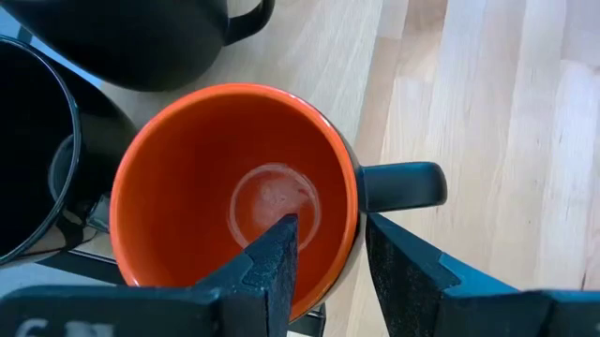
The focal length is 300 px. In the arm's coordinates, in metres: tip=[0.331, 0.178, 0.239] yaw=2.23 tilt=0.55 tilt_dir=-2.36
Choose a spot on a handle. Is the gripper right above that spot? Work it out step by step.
Handle: at (403, 183)
Where the gripper would land: (328, 229)
Gap right in the picture ≈ 0.028 m
Gap up in the picture ≈ 0.016 m
Picture right, in the arm's axes = (cos(yaw), sin(yaw)) = (cos(2.23), sin(2.23)) = (-0.612, 0.790)
Picture up, in the arm's axes = (-sin(yaw), cos(yaw)) = (-0.790, -0.612)
Move = gap right × picture right + gap up × picture up = 0.028 × (-0.612, 0.790) + 0.016 × (-0.790, -0.612) = (-0.030, 0.012) m
Goal = tip + move = (0.331, 0.178) + (-0.030, 0.012) = (0.301, 0.190) m
Length of the move = √((-0.030)² + 0.012²) = 0.032 m
Lined up (within 0.02 m)? 0.032 ≥ 0.02, so no
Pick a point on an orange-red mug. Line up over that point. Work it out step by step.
Orange-red mug: at (226, 188)
Where the gripper would land: (328, 229)
Gap right in the picture ≈ -0.051 m
Gap up in the picture ≈ 0.019 m
Picture right, in the arm's axes = (cos(yaw), sin(yaw)) = (cos(2.23), sin(2.23)) = (-0.612, 0.790)
Picture up, in the arm's axes = (-sin(yaw), cos(yaw)) = (-0.790, -0.612)
Move = gap right × picture right + gap up × picture up = -0.051 × (-0.612, 0.790) + 0.019 × (-0.790, -0.612) = (0.016, -0.052) m
Goal = tip + move = (0.331, 0.178) + (0.016, -0.052) = (0.347, 0.126) m
Length of the move = √(0.016² + (-0.052)²) = 0.054 m
Lined up before moving (within 0.02 m)? 0.054 ≥ 0.02, so no
